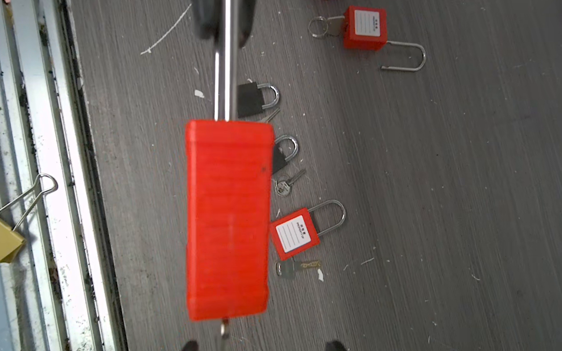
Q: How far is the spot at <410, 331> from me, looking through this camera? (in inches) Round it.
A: 14 in
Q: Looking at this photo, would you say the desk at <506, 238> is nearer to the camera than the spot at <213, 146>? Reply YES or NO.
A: NO
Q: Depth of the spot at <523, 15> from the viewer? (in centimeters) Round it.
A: 42 cm
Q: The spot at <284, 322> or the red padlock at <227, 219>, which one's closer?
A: the red padlock at <227, 219>
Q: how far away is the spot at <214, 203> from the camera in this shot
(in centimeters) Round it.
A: 7 cm
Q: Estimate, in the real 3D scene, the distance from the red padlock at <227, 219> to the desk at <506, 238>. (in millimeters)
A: 430 mm
